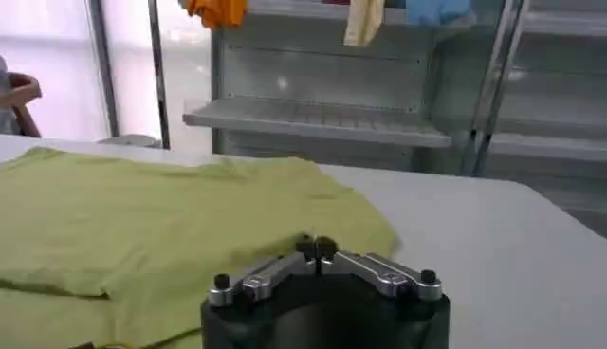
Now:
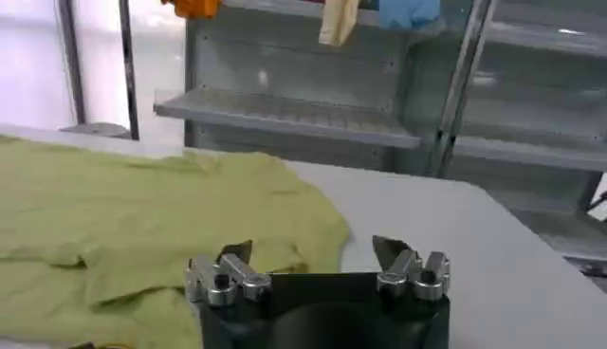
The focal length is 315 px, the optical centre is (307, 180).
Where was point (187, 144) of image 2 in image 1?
[215, 152]
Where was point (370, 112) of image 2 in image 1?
[397, 113]
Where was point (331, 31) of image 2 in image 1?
[356, 32]
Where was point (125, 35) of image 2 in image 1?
[156, 50]
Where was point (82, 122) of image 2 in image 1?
[116, 134]
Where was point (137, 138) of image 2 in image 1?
[168, 148]
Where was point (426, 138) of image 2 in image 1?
[458, 138]
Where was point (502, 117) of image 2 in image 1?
[539, 112]
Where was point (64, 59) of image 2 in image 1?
[99, 75]
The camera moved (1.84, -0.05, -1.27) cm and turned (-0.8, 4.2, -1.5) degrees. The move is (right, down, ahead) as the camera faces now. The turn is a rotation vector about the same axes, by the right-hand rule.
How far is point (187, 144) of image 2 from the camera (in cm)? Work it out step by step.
In image 1: (215, 152)
Lens distortion: small
With the camera's turn undone = (215, 152) rotated by (0.8, -4.2, 1.5) degrees = (190, 144)
Shift in x = 190 − 187 = 3 px, too small to triangulate
Estimated depth ≈ 143.7 cm
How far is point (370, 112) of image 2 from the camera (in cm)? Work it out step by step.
In image 1: (397, 113)
Lens distortion: small
With the camera's turn undone = (397, 113) rotated by (0.8, -4.2, 1.5) degrees = (374, 112)
Shift in x = 374 − 370 = 4 px, too small to triangulate
Estimated depth ≈ 134.7 cm
